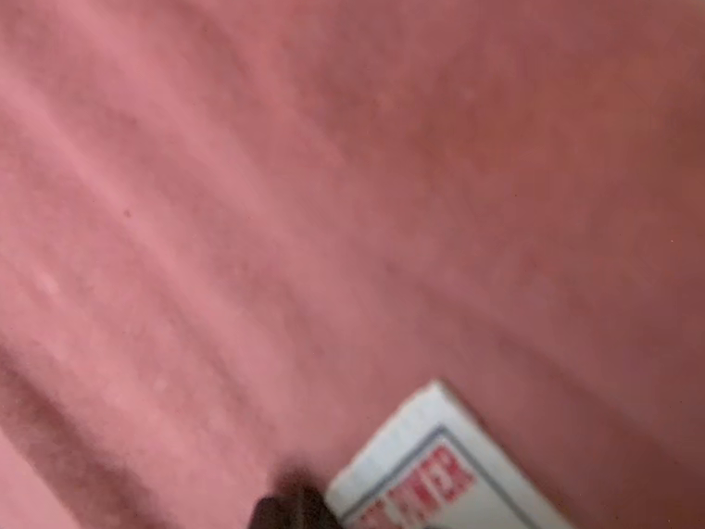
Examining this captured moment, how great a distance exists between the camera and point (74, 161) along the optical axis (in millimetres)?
81

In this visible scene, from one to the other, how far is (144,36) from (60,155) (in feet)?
0.082

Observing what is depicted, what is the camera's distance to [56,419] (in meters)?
0.114

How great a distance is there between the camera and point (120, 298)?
0.299 ft

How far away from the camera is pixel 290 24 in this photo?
0.062 metres

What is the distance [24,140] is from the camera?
0.083 metres

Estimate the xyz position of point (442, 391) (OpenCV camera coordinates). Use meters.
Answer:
(0.010, 0.013, 0.078)

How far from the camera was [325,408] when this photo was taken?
0.282 feet

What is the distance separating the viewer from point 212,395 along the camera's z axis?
0.308 ft

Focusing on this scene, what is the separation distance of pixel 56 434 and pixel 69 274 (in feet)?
0.124

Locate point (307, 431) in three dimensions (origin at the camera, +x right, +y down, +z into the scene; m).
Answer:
(-0.007, 0.021, 0.089)

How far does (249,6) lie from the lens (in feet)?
0.203

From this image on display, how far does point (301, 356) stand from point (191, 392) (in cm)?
2.2

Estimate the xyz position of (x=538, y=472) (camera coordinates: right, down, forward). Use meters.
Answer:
(0.020, 0.021, 0.077)

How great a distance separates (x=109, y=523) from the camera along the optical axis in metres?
0.120

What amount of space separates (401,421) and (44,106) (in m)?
0.060
